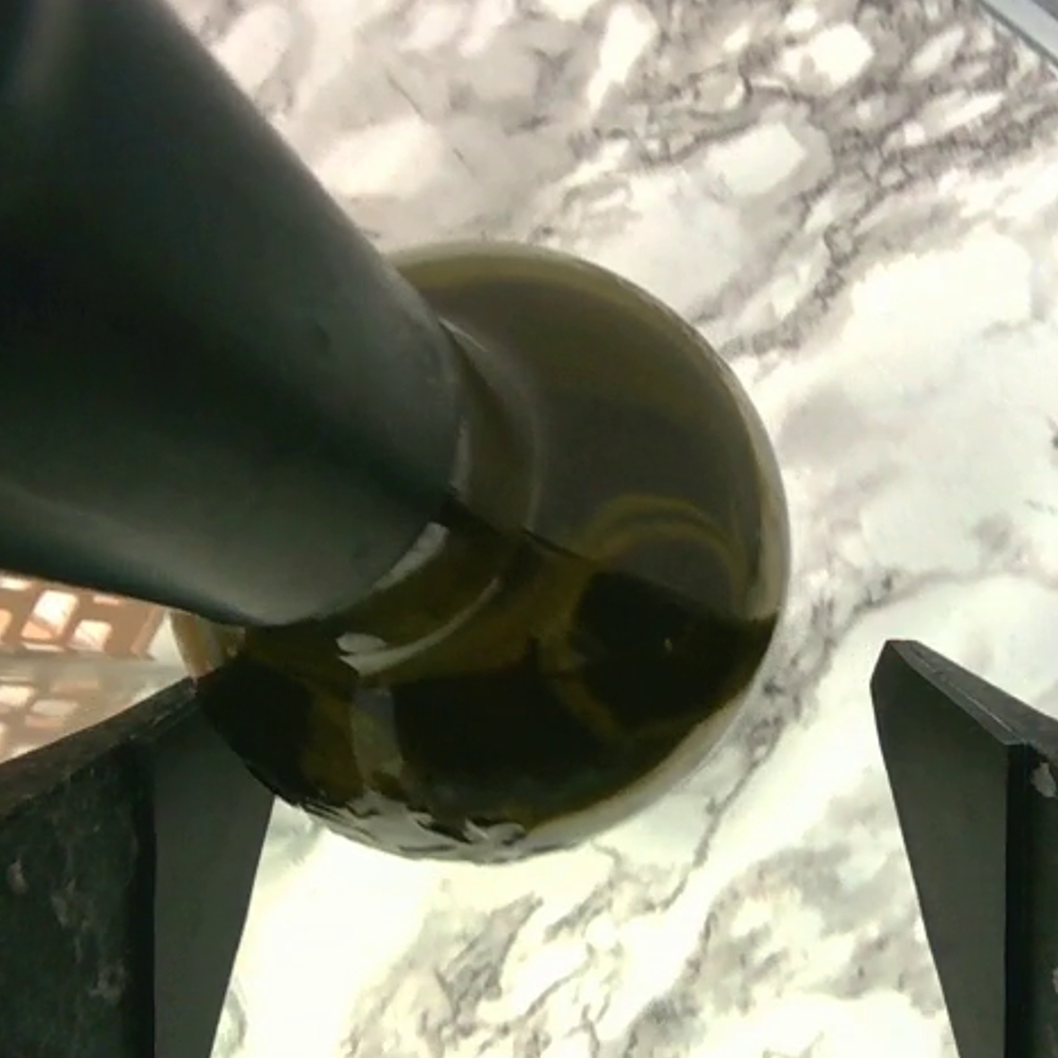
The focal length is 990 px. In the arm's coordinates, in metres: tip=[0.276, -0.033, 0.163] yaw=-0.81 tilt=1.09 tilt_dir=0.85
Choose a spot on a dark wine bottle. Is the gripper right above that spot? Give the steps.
Dark wine bottle: at (566, 602)
Spot straight below the gripper: (588, 665)
Offset right in the image ≈ 0.009 m, after correcting for the viewing angle (in raw pixels, the point is left of the landing spot)
Offset up in the image ≈ 0.002 m
Image right, in the arm's axes = (cos(yaw), sin(yaw)) = (cos(-0.81), sin(-0.81)) = (0.689, -0.724)
Image up, in the arm's axes = (-sin(yaw), cos(yaw)) = (0.724, 0.689)
Move = offset right × image right + offset up × image up = 0.009 × (0.689, -0.724) + 0.002 × (0.724, 0.689) = (0.008, -0.005) m
Target = tip + move = (0.276, -0.033) + (0.008, -0.005) = (0.284, -0.038) m
Distance to move = √(0.008² + (-0.005)²) = 0.009 m
Lined up (within 0.02 m)? 0.009 < 0.02, so yes
